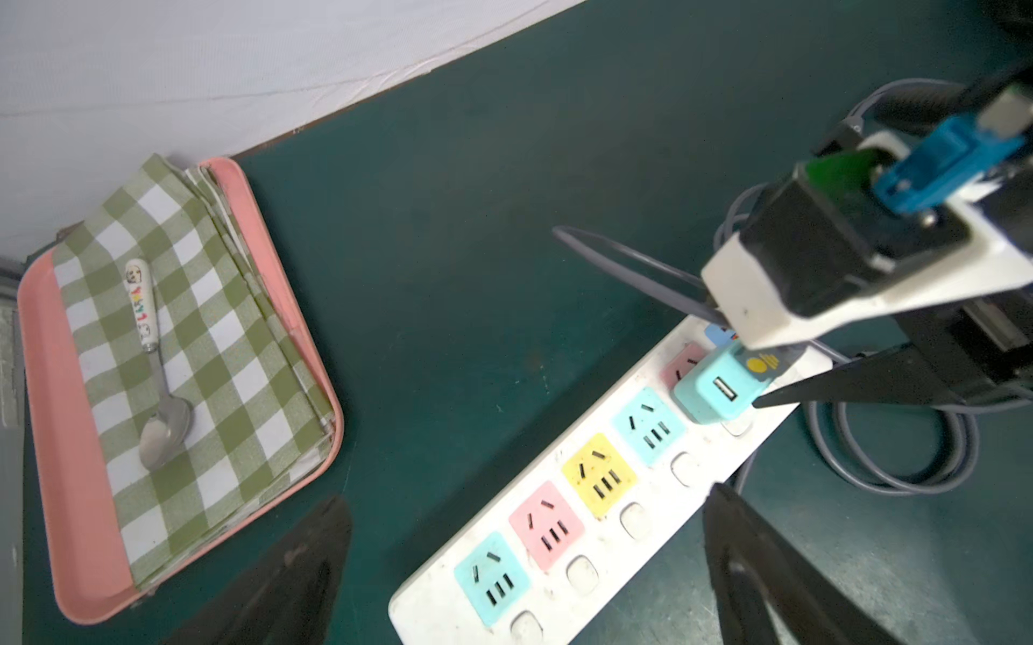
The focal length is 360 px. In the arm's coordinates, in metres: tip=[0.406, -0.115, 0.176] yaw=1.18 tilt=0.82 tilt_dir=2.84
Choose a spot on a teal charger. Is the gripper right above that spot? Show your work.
Teal charger: at (715, 391)
Spot straight below the gripper: (534, 478)
Gap right in the image ≈ 0.095 m
Gap up in the image ≈ 0.040 m
Image right, in the arm's axes = (cos(yaw), sin(yaw)) = (cos(1.18), sin(1.18)) = (0.381, 0.925)
Image up, in the arm's axes = (-sin(yaw), cos(yaw)) = (-0.925, 0.381)
Move = gap right * image right + gap up * image up = 0.095 * (0.381, 0.925) + 0.040 * (-0.925, 0.381) = (-0.001, 0.103) m
Target = tip + move = (0.406, -0.115) + (-0.001, 0.103) = (0.405, -0.012) m
Distance to move = sqrt((-0.001)^2 + 0.103^2) = 0.103 m
Lined up (within 0.02 m)? 0.103 >= 0.02, so no
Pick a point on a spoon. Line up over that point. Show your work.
Spoon: at (142, 307)
Spot straight below the gripper: (534, 478)
Gap right in the image ≈ -0.329 m
Gap up in the image ≈ 0.124 m
Image right, in the arm's axes = (cos(yaw), sin(yaw)) = (cos(1.18), sin(1.18)) = (0.381, 0.925)
Image up, in the arm's axes = (-sin(yaw), cos(yaw)) = (-0.925, 0.381)
Move = gap right * image right + gap up * image up = -0.329 * (0.381, 0.925) + 0.124 * (-0.925, 0.381) = (-0.240, -0.257) m
Target = tip + move = (0.406, -0.115) + (-0.240, -0.257) = (0.166, -0.372) m
Distance to move = sqrt((-0.240)^2 + (-0.257)^2) = 0.352 m
Already lined up (within 0.02 m)? 0.352 >= 0.02, so no
